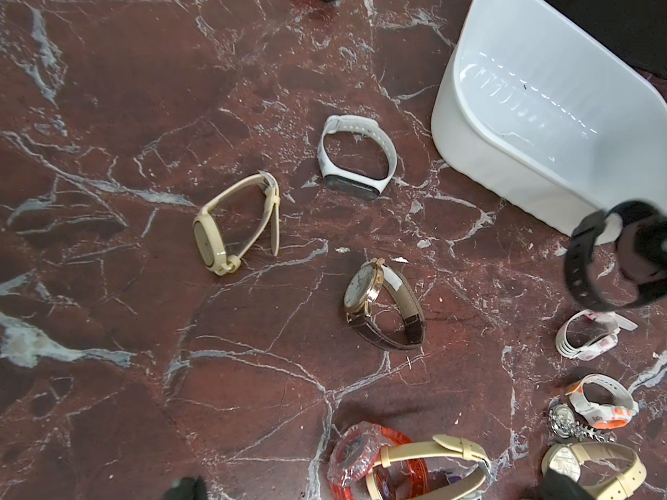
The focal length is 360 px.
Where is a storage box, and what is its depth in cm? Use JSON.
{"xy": [488, 161], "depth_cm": 30.1}
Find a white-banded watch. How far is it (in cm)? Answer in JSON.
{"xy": [354, 158], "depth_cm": 30.5}
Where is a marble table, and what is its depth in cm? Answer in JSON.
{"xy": [28, 245], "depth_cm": 21.8}
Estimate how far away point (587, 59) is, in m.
0.351
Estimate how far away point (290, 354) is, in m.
0.257
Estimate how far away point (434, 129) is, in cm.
32.1
